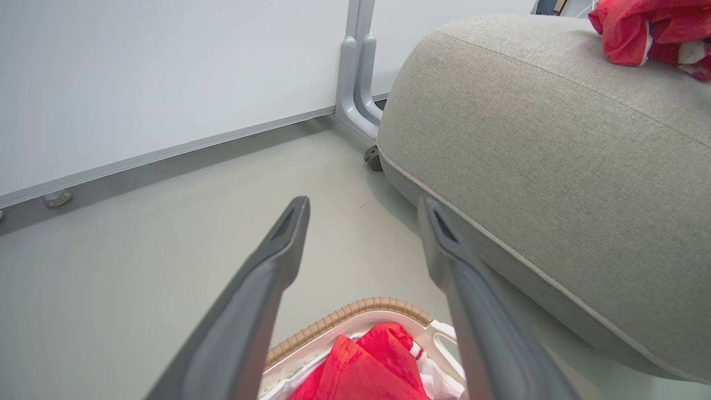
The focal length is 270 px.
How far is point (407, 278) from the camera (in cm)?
44.8
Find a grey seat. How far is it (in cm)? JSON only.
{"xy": [555, 167], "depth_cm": 29.9}
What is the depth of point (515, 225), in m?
0.357
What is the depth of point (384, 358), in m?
0.240
